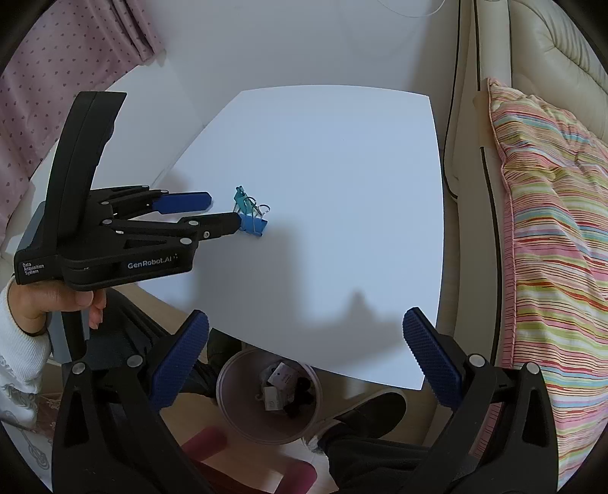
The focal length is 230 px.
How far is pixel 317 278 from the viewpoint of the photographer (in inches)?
6.91

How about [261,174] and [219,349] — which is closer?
[261,174]

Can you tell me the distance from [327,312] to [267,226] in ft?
0.305

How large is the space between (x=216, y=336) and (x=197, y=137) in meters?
0.512

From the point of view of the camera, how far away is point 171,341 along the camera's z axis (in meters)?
0.077

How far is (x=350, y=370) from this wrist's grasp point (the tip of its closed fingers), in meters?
0.057

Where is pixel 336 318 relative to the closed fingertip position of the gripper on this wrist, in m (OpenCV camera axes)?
(0.022, 0.014, 0.030)

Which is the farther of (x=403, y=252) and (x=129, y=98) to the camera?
(x=129, y=98)

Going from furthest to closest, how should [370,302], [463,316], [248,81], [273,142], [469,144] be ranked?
[248,81]
[469,144]
[463,316]
[273,142]
[370,302]

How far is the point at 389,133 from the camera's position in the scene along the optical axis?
24.0cm

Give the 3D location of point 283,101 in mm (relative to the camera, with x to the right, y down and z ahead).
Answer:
(-32, -229, 318)

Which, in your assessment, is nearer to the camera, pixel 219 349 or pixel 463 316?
pixel 463 316

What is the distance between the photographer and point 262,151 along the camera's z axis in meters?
0.260

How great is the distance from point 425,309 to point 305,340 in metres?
0.089

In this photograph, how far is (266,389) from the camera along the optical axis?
19.62 inches

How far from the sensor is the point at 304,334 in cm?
15.7

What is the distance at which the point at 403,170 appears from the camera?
8.31 inches

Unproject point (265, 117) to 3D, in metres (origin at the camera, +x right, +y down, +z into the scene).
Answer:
(-0.057, -0.188, 0.301)

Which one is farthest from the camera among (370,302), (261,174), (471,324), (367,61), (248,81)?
(248,81)

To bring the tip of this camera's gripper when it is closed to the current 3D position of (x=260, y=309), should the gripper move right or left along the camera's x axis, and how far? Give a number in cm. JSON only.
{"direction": "left", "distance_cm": 3.5}

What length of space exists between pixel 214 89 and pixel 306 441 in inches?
57.07

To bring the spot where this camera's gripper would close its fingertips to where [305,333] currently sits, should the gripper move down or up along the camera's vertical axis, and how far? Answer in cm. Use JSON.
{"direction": "down", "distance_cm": 2.5}

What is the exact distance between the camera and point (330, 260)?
181 mm

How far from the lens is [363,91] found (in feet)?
0.983

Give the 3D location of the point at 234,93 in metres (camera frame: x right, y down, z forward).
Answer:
(-0.341, -0.751, 0.935)

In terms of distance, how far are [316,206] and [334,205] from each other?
0.016m

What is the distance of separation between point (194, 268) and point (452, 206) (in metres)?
0.828
